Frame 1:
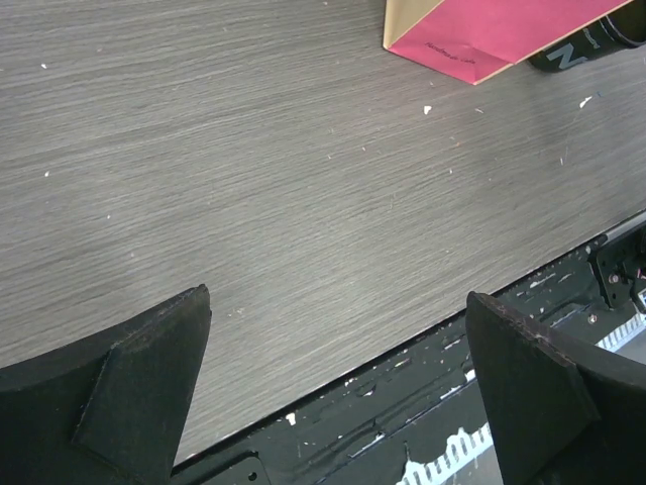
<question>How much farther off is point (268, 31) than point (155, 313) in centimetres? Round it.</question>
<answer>About 24 cm.</answer>
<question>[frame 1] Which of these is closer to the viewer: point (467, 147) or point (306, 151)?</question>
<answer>Point (306, 151).</answer>
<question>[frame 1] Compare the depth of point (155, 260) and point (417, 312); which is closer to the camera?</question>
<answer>Point (155, 260).</answer>
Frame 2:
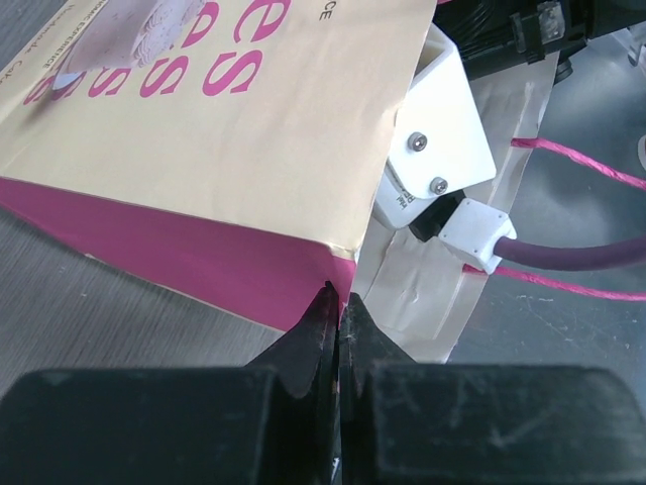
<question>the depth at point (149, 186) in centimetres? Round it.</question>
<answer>About 14 cm.</answer>
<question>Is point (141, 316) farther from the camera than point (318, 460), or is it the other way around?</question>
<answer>Point (141, 316).</answer>
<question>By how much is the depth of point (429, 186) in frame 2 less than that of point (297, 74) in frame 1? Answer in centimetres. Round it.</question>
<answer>22 cm.</answer>
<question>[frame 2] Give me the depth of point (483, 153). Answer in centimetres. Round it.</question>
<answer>About 14 cm.</answer>
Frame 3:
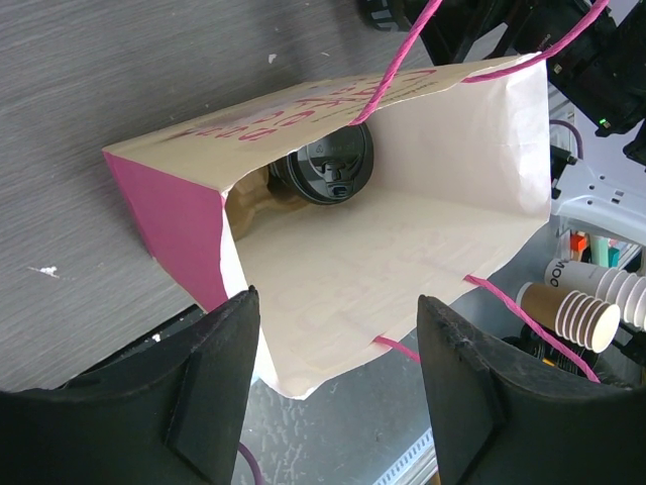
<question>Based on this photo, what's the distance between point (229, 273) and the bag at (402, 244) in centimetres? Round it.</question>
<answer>About 17 cm.</answer>
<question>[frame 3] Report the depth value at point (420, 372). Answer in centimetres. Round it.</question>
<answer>About 71 cm.</answer>
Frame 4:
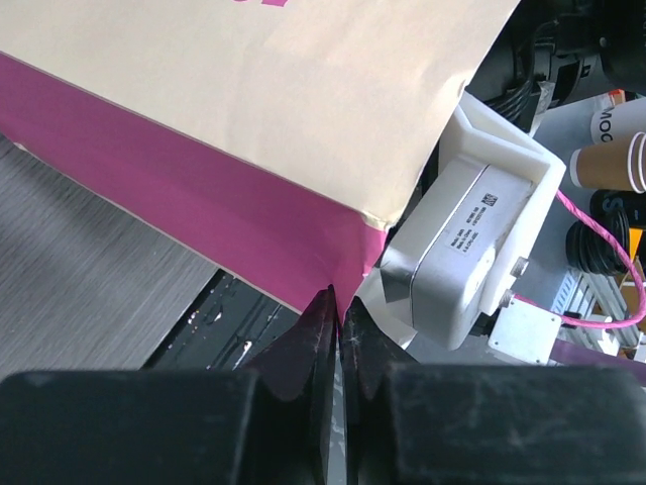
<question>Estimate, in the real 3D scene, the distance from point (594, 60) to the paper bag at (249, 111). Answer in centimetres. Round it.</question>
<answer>About 13 cm.</answer>
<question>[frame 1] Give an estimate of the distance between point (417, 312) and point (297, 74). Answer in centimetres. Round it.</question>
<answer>About 23 cm.</answer>
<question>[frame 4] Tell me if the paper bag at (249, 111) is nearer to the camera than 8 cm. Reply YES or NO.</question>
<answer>NO.</answer>
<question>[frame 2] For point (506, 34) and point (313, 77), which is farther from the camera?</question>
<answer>Point (506, 34).</answer>
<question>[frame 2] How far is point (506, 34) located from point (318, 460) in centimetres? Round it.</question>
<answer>About 18 cm.</answer>
